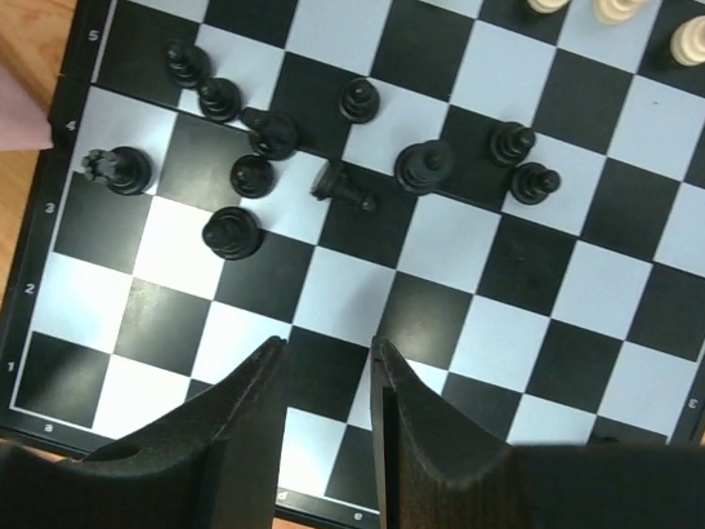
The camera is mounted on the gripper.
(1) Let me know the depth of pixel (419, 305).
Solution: 21.3 cm
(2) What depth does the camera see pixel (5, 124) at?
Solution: 19.1 cm
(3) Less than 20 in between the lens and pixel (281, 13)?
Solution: yep
